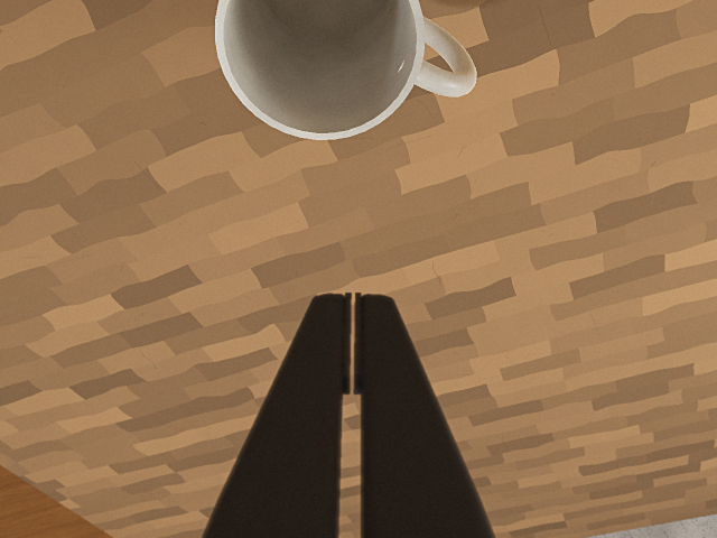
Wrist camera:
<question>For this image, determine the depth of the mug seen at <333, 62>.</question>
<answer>285 mm</answer>
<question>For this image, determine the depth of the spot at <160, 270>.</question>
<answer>417 mm</answer>
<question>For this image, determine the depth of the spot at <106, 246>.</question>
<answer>401 mm</answer>
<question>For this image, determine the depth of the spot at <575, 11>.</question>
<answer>305 mm</answer>
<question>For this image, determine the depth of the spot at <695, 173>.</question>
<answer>374 mm</answer>
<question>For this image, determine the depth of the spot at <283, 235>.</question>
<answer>399 mm</answer>
